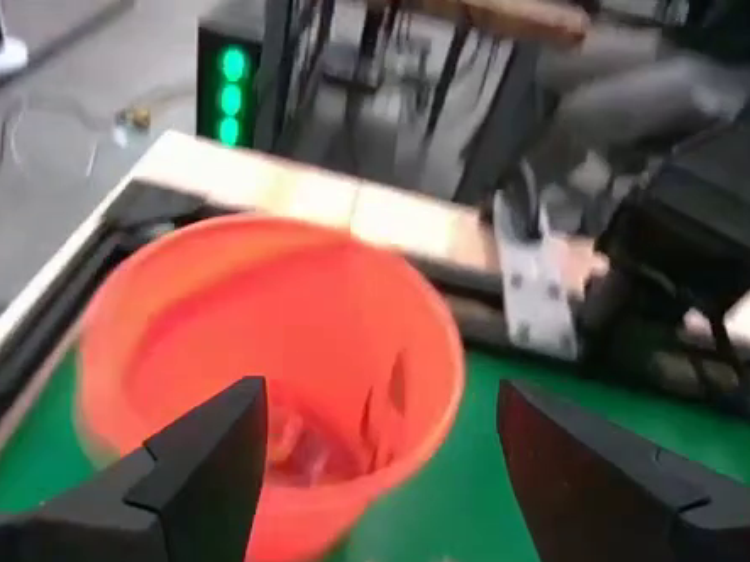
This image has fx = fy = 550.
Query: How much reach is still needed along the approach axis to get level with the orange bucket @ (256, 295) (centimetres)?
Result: Approximately 17.8 cm
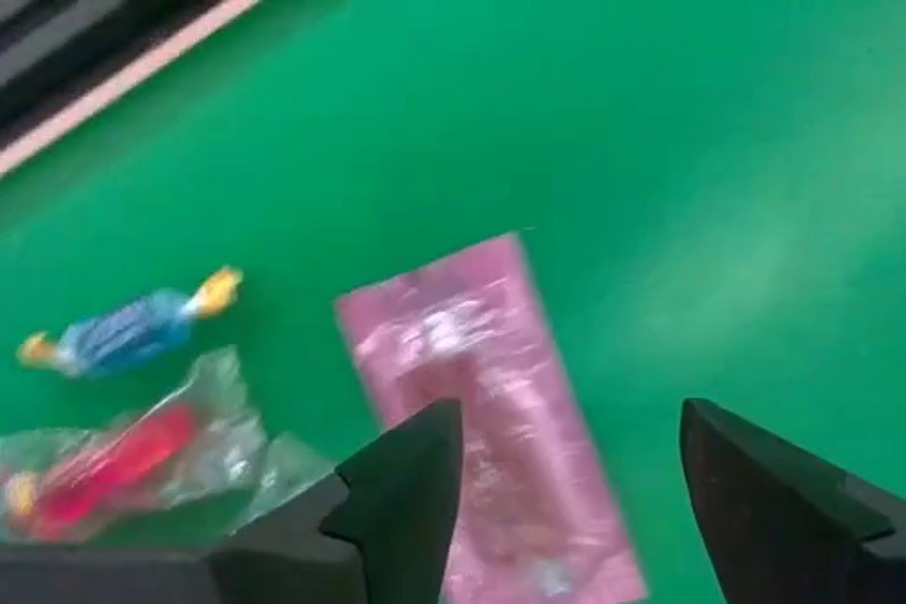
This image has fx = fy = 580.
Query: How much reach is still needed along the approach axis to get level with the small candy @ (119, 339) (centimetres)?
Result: Approximately 5.0 cm
